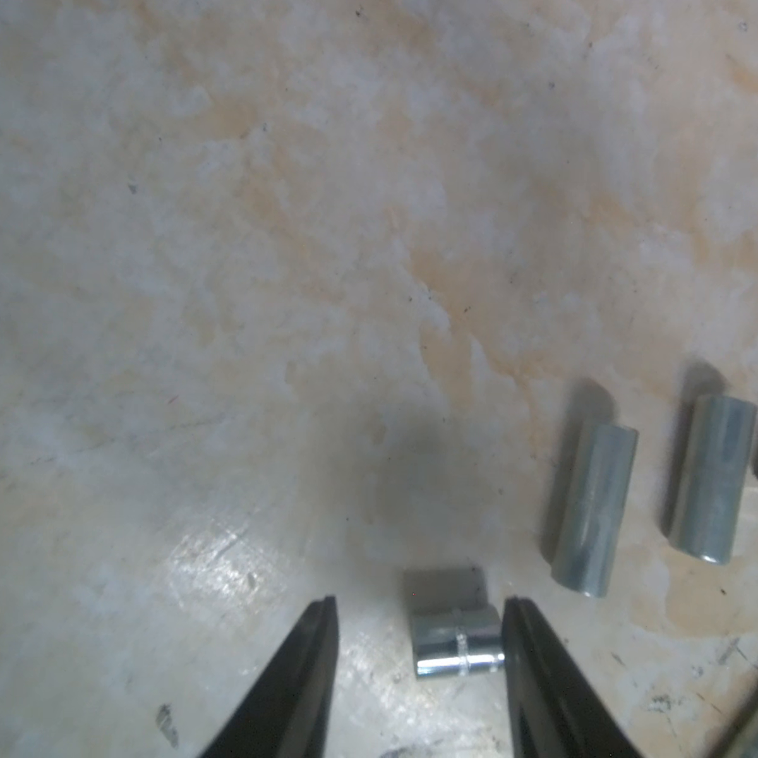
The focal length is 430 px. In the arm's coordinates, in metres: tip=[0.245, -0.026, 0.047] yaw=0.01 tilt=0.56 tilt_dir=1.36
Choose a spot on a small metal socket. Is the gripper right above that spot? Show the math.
Small metal socket: at (583, 559)
Where the gripper would land: (416, 563)
Error right in the picture ≈ 0.048 m
Error up in the picture ≈ 0.004 m
Picture right, in the arm's axes = (cos(yaw), sin(yaw)) = (cos(0.01), sin(0.01)) = (1.000, 0.010)
Picture up, in the arm's axes = (-sin(yaw), cos(yaw)) = (-0.010, 1.000)
Move = error right × picture right + error up × picture up = 0.048 × (1.000, 0.010) + 0.004 × (-0.010, 1.000) = (0.048, 0.004) m
Target = tip + move = (0.245, -0.026) + (0.048, 0.004) = (0.293, -0.022) m
Length of the move = √(0.048² + 0.004²) = 0.048 m
Lined up (within 0.02 m)? 0.048 ≥ 0.02, so no
